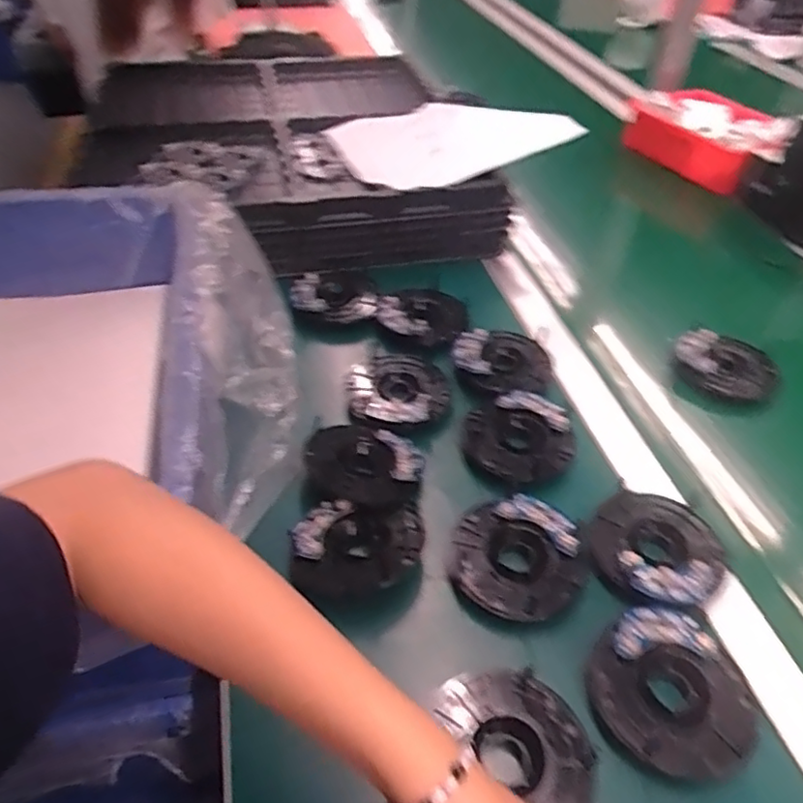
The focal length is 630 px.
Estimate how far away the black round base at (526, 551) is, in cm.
47.4
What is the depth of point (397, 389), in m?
0.594
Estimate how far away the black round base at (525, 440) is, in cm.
56.3
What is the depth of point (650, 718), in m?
0.391
